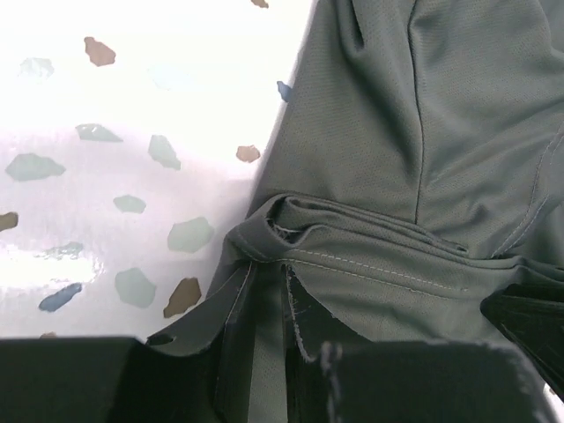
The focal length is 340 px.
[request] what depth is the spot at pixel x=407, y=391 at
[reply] 3.0 cm
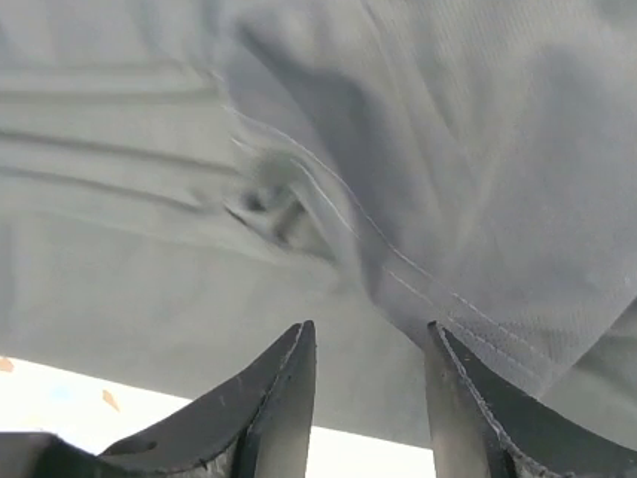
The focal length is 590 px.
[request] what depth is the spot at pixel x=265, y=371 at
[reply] 10.7 cm
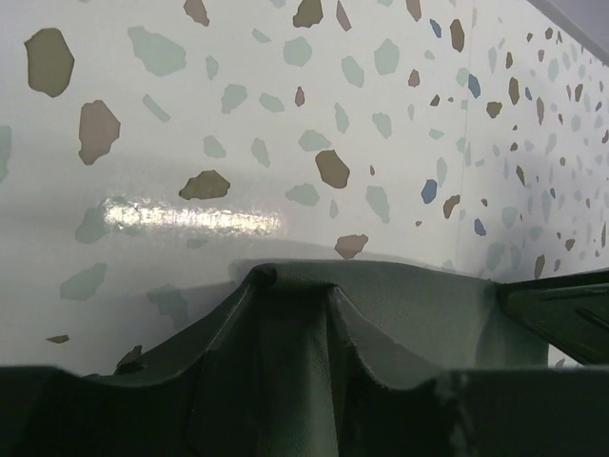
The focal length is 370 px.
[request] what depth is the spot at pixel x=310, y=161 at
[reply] 16.8 cm
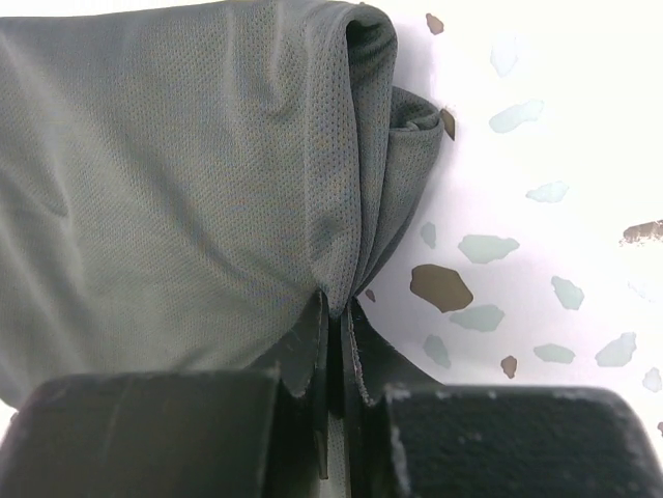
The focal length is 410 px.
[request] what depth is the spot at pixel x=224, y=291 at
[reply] 16.0 cm
